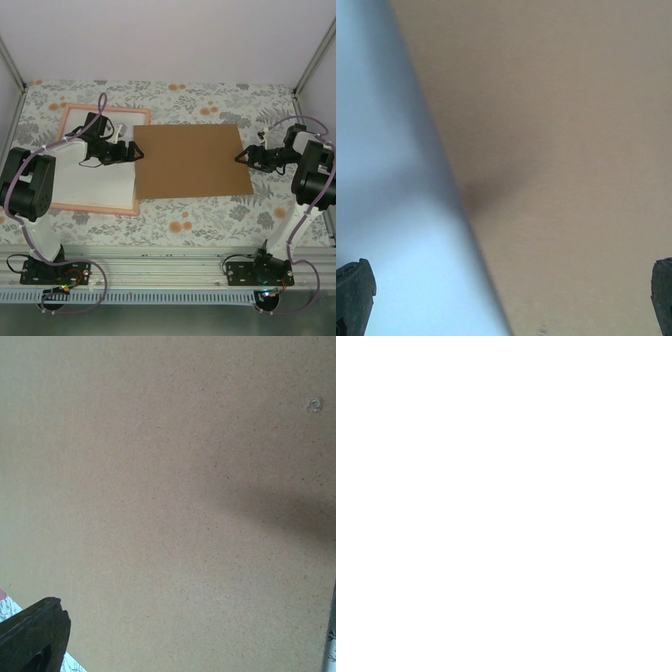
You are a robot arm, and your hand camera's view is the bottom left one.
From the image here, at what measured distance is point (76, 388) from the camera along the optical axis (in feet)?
0.651

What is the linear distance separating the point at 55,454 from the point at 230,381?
15.5 centimetres

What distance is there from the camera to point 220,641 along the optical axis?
0.424 feet

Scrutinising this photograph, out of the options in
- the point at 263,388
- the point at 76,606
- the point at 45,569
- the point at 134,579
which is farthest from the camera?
the point at 45,569

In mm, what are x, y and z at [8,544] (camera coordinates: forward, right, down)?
(318, -161, 41)

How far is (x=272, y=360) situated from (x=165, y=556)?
0.097 metres

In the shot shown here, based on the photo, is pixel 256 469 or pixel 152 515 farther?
pixel 152 515

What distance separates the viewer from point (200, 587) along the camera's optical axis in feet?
0.443

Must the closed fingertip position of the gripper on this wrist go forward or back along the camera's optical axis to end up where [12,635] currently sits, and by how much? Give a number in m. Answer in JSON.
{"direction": "back", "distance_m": 0.021}

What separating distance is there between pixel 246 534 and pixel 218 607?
1.43 inches

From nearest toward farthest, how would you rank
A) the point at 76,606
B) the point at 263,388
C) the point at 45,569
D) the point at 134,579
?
the point at 263,388, the point at 134,579, the point at 76,606, the point at 45,569

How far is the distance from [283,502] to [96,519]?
126 millimetres

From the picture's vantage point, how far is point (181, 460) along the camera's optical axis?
0.450ft

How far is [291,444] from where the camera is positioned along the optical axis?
0.099 meters

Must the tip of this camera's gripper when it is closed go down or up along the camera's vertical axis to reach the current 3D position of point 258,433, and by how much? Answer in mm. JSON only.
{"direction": "up", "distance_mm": 61}

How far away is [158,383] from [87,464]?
76 mm

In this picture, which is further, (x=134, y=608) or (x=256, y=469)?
(x=134, y=608)

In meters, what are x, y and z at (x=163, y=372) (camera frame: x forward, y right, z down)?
(0.142, -0.002, -0.062)

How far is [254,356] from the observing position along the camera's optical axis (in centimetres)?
10.7

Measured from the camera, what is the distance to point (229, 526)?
0.121 metres

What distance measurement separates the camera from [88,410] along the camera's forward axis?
190 millimetres

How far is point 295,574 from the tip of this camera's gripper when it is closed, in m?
0.036

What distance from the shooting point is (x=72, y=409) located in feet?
0.671

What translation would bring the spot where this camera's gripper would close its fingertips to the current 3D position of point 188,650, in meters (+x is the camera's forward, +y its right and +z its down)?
(0.050, -0.001, 0.036)

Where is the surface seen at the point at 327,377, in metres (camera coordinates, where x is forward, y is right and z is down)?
(0.090, 0.050, -0.040)

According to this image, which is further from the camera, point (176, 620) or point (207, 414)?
point (176, 620)

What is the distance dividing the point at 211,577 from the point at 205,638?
3.0cm
